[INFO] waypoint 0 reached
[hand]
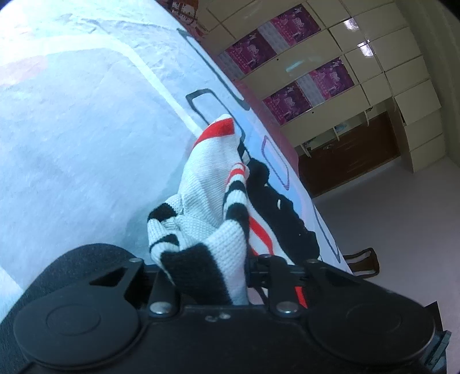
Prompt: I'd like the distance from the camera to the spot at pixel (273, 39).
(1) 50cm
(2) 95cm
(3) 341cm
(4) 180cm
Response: (4) 180cm

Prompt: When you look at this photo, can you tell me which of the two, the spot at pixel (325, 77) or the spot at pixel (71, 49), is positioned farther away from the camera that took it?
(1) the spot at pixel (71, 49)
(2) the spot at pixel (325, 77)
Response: (2) the spot at pixel (325, 77)

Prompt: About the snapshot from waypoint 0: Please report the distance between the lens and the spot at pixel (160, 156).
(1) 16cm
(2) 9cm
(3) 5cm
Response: (1) 16cm

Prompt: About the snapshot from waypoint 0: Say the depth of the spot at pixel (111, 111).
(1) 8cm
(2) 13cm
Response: (2) 13cm

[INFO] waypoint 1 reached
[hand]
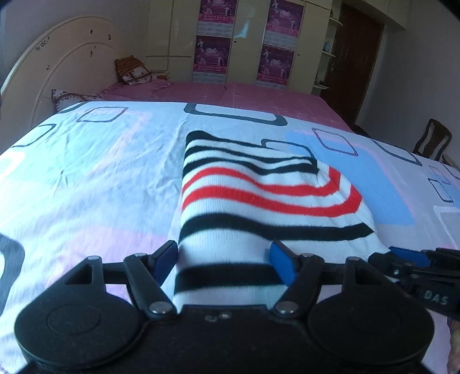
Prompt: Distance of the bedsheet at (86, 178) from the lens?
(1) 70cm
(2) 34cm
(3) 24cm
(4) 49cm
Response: (3) 24cm

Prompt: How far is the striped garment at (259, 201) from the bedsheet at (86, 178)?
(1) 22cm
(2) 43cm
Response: (1) 22cm

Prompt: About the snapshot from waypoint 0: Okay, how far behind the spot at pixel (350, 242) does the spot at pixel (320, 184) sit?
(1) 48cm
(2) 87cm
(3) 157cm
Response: (2) 87cm

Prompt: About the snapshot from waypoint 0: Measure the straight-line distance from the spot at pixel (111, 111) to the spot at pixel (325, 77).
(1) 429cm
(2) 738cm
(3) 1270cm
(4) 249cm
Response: (4) 249cm

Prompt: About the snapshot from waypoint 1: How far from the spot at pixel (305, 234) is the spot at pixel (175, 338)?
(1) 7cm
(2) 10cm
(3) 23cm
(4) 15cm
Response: (4) 15cm

